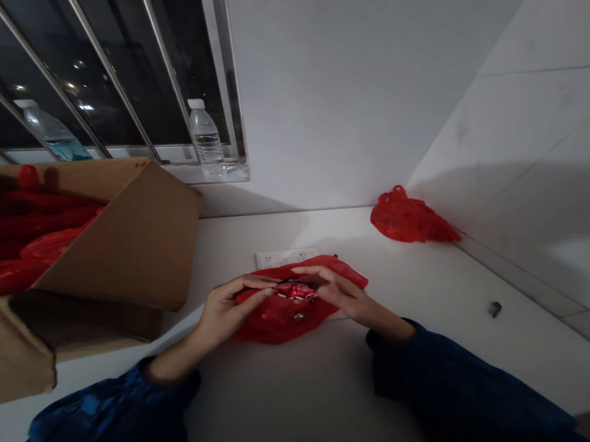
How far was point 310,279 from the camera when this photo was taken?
12.04 inches

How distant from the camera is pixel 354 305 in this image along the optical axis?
0.249 metres

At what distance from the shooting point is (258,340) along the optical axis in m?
0.299

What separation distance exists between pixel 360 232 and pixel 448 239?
23.3 cm

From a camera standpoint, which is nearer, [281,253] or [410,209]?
[281,253]

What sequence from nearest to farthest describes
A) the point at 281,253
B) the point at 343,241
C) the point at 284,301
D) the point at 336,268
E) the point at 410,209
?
the point at 284,301 → the point at 336,268 → the point at 281,253 → the point at 343,241 → the point at 410,209

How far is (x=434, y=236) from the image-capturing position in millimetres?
567

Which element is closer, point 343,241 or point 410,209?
point 343,241

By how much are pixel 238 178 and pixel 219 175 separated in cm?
6.2

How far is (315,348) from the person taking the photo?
32.4 cm

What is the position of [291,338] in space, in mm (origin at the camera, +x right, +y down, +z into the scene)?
(-7, 251, 313)

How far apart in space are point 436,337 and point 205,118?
0.660 m

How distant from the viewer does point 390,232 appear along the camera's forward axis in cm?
57.5

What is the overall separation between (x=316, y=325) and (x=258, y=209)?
0.438 metres

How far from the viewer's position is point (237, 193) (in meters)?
0.561

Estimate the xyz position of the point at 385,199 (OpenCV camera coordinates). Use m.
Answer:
(0.315, -0.099, 0.706)

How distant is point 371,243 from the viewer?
544 millimetres

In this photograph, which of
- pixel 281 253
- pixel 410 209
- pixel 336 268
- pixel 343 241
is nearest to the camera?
pixel 336 268

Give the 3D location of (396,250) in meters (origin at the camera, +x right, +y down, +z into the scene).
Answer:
(0.262, 0.103, 0.524)

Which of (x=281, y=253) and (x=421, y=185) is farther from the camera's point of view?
(x=421, y=185)

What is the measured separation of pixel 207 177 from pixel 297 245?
37.7 centimetres

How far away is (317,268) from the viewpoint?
0.994 feet

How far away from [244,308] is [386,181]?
0.641 metres
